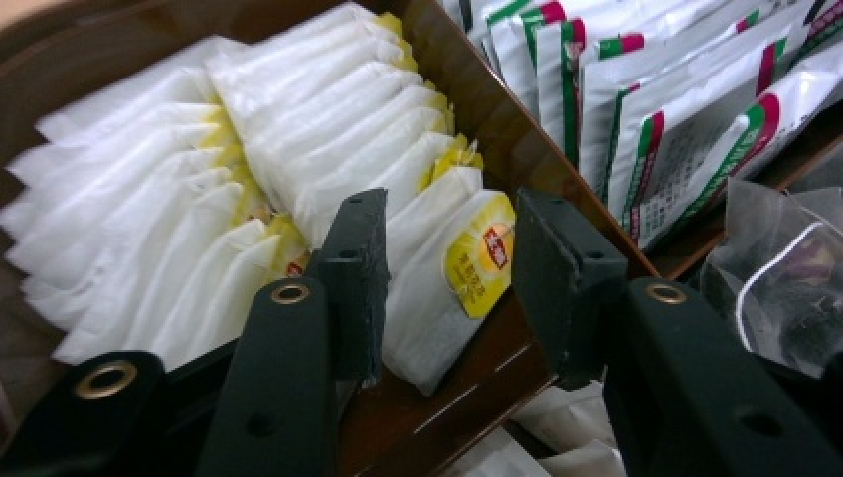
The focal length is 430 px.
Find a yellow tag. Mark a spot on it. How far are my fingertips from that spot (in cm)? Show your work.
Where the fingertips would meet: pixel (460, 246), depth ~ 11.2 cm
Yellow tag: pixel (478, 257), depth ~ 12.6 cm
Forward = object depth - fingertip depth = 12.6 - 11.2 = 1.4 cm
Right of the fingertips ~ 0.7 cm
Down from the fingertips ~ 0.3 cm
Total distance = sqrt(forward**2 + right**2 + down**2) = sqrt(1.4**2 + 0.7**2 + 0.3**2) = 1.6 cm
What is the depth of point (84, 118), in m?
0.107
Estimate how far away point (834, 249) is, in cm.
9.3
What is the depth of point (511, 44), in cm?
12.2
